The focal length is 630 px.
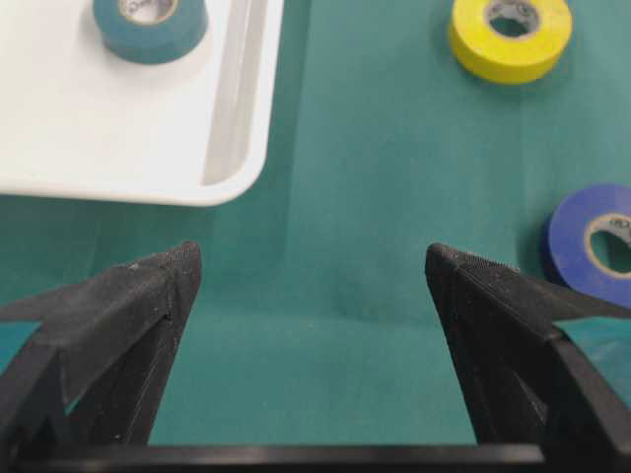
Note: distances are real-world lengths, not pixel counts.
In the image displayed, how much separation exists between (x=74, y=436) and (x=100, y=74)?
0.342 meters

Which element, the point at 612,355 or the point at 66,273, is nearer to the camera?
the point at 612,355

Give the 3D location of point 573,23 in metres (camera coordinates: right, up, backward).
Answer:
(0.177, 0.138, -0.412)

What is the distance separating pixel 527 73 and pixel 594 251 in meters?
0.117

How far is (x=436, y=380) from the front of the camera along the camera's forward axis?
328 mm

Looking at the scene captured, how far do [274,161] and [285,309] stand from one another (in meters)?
0.092

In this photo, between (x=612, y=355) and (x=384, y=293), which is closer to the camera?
(x=612, y=355)

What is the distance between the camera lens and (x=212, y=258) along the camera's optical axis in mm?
353

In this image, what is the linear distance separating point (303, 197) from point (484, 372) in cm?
24.2

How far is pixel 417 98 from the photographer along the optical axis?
39.2cm

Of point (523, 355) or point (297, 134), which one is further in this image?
point (297, 134)

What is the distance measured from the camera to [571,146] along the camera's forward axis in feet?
1.240

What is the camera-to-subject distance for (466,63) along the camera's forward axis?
0.395 meters

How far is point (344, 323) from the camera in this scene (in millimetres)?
339

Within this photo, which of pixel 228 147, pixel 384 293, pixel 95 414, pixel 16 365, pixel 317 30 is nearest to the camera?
pixel 16 365

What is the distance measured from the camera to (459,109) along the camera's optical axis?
15.30 inches

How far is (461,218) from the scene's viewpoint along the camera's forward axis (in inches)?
14.22

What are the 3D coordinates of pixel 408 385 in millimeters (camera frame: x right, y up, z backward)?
(54, -80, -327)

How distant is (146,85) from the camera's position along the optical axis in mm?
394

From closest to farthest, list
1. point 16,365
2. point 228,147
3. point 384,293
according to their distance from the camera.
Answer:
point 16,365 < point 384,293 < point 228,147

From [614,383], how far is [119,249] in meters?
0.306

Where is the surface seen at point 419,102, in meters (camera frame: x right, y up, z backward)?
(0.071, 0.080, -0.391)

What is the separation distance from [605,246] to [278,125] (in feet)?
0.665
